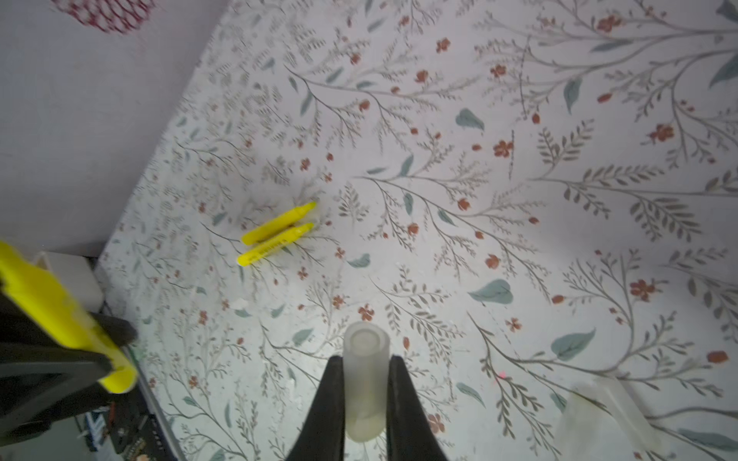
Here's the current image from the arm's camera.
From the whitish translucent pen cap seen at x=365, y=375 to the spot at x=310, y=56 it is 43.1cm.
The actual distance between the spot at x=393, y=55 and the spot at x=381, y=133 is close to 10.1cm.
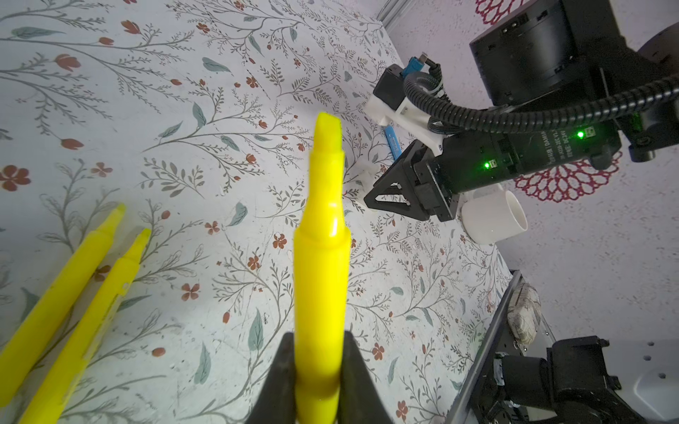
From the table seen at x=183, y=92 to the spot at x=326, y=76 it is 22.9cm.
The actual distance between the spot at x=252, y=359 and the spot at x=477, y=355 is close to 36.2cm.
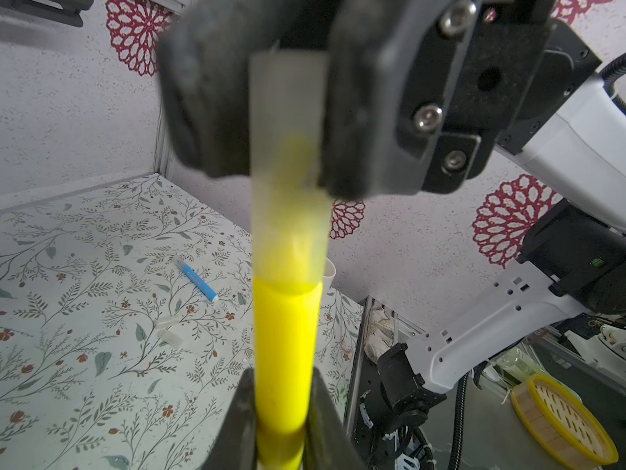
From the blue pen seen at x=198, y=281 to the spot at x=111, y=49 it is 50.0cm.
The actual distance between the spot at x=150, y=23 and the spot at x=16, y=342 is close to 64.6cm.
